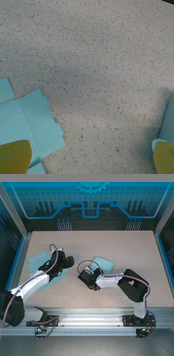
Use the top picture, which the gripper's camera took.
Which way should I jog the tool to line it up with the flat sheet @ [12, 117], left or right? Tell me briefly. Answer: It's left for the flat sheet @ [12, 117].
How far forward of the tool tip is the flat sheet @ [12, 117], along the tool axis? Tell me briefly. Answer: Still 11.2 cm.
